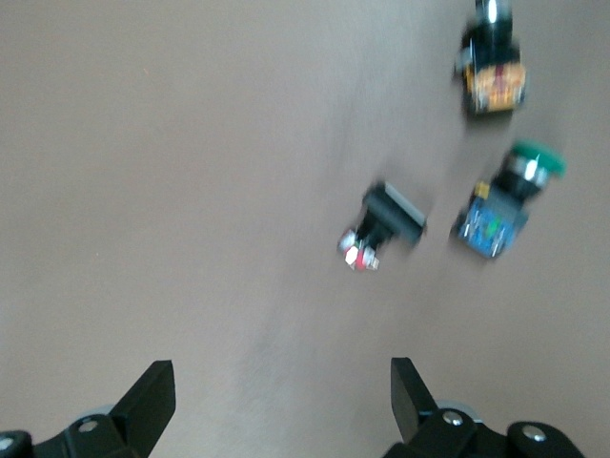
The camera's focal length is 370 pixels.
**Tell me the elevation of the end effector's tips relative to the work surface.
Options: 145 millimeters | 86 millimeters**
145 millimeters

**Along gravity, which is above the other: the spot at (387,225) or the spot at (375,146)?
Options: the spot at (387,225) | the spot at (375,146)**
the spot at (387,225)

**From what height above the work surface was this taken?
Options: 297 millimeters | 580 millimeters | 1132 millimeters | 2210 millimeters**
297 millimeters

